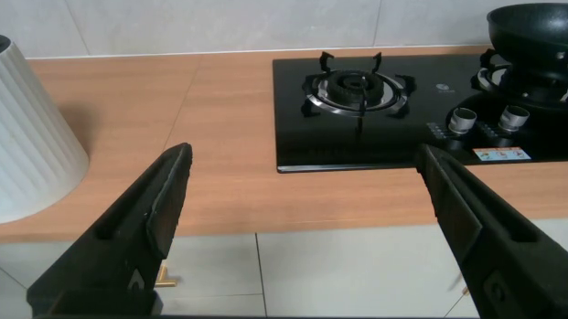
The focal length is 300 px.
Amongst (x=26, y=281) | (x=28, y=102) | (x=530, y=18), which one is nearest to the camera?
(x=28, y=102)

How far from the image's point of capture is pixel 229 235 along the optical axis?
1.396ft

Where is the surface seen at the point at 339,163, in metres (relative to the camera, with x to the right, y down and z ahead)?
(0.091, 0.006, 0.492)

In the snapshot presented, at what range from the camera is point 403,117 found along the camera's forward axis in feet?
1.927

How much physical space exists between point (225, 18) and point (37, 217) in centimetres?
62.7

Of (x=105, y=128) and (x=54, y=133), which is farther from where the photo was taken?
(x=105, y=128)

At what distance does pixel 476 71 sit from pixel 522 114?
10.13 inches

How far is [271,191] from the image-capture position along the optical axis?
1.477 ft

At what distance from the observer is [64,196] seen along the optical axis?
1.445 ft

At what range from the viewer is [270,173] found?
0.479 m

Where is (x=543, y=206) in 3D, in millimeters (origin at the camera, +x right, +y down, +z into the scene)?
(370, 67, 425)

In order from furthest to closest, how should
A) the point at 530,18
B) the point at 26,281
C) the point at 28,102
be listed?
the point at 530,18, the point at 26,281, the point at 28,102

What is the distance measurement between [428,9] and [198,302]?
0.931 metres

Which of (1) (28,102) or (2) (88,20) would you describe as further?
(2) (88,20)

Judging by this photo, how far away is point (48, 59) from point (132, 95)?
15.23 inches

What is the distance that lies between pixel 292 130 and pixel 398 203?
22.6 centimetres

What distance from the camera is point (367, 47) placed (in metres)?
0.882

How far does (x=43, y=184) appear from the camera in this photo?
396 mm

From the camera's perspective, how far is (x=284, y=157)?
499 millimetres

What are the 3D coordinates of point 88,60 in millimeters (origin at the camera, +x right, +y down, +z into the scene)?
(-541, -273, 821)

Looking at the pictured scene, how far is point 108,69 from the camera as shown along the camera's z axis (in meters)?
0.768

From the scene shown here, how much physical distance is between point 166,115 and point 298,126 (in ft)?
0.883

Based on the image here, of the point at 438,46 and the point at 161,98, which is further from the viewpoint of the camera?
the point at 438,46
